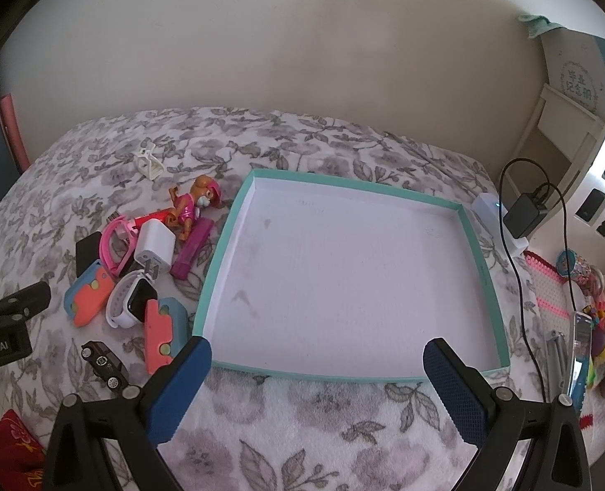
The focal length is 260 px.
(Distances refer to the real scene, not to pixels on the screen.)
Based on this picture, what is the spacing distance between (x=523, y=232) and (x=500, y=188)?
74mm

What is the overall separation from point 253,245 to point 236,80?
0.462 metres

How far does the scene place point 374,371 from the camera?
19.0cm

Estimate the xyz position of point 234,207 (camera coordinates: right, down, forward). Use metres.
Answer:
(-0.072, -0.041, 0.264)

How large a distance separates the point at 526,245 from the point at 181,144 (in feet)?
1.971

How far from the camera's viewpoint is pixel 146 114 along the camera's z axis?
517 mm

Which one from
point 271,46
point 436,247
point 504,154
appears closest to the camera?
point 436,247

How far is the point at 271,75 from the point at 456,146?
0.460 meters

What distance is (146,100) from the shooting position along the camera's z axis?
0.536m

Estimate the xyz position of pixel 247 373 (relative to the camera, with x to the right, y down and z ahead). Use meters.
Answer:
(-0.046, 0.103, 0.186)

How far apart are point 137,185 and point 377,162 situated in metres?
0.387

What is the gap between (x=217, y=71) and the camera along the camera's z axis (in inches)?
18.87

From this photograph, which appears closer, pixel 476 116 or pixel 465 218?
pixel 465 218

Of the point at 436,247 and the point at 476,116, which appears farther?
the point at 476,116

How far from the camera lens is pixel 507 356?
0.172 meters

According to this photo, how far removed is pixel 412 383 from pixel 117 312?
28.8 cm

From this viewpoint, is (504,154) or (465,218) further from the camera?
(504,154)

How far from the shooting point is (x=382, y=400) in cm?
17.6

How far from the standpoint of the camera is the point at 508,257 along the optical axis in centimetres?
26.9

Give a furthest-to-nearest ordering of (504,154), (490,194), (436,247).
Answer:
(504,154)
(490,194)
(436,247)

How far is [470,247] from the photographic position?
27.4 centimetres

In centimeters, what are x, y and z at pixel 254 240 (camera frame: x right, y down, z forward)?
(-5.2, -0.6, 27.1)

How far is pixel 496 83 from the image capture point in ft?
1.173
